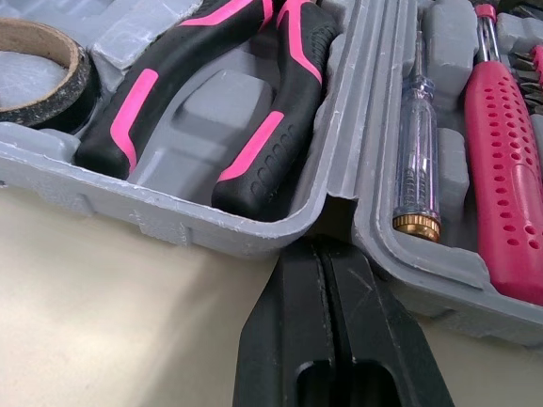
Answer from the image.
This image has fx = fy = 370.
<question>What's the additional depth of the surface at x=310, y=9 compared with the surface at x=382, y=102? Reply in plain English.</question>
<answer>My estimate is 2.1 cm.</answer>
